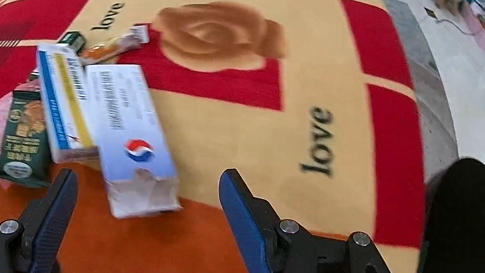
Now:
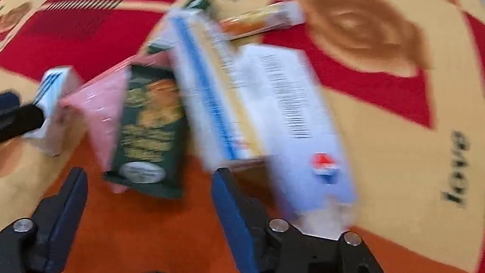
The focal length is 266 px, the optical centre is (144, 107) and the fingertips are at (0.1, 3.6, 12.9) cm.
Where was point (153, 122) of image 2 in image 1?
[26, 133]
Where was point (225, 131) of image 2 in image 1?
[61, 130]
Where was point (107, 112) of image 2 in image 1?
out of view
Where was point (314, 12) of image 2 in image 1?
[166, 29]
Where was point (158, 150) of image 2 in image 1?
[28, 152]
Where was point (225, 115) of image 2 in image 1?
[64, 119]
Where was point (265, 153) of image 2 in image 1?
[93, 144]
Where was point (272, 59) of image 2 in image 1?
[108, 73]
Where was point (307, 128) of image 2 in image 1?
[123, 122]
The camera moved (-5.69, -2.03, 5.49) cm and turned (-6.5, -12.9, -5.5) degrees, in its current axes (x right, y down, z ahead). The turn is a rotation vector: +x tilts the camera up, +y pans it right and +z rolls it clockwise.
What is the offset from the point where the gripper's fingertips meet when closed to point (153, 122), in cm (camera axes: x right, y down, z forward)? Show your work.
Same point in image 1: (26, 133)
Lens distortion: too large to triangulate
Depth ≈ 17.2 cm
Right of the camera = (x - centre x) · depth / focal length = (153 - 144) · 17.2 / 266 = 0.6 cm
Down from the camera = (y - centre y) · depth / focal length = (122 - 107) · 17.2 / 266 = 1.0 cm
From the fingertips = (right, down, depth) - fingertips = (0.6, 1.0, 17.2) - (0.1, 3.6, 12.9) = (0.5, -2.6, 4.3) cm
Between the fingers? no
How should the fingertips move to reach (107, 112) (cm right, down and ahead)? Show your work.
Same point in image 1: out of view, so can't triangulate
Depth ≈ 18.3 cm
Right of the camera = (x - centre x) · depth / focal length = (107 - 144) · 18.3 / 266 = -2.5 cm
Down from the camera = (y - centre y) · depth / focal length = (112 - 107) · 18.3 / 266 = 0.3 cm
From the fingertips = (right, down, depth) - fingertips = (-2.5, 0.3, 18.3) - (0.1, 3.6, 12.9) = (-2.6, -3.3, 5.4) cm
Between the fingers? no
